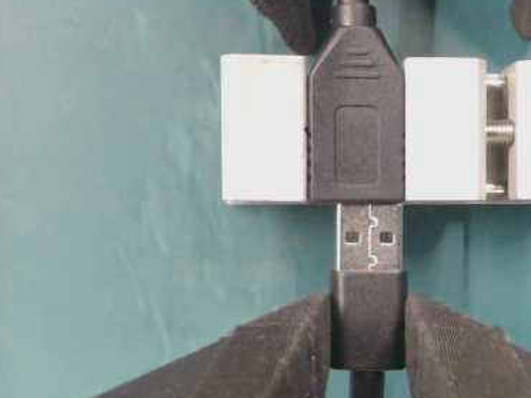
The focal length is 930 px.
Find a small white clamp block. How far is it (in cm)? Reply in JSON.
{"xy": [266, 146], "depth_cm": 14.8}
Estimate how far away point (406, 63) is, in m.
0.15
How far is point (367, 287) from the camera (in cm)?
16.6
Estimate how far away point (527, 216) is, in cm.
18.2
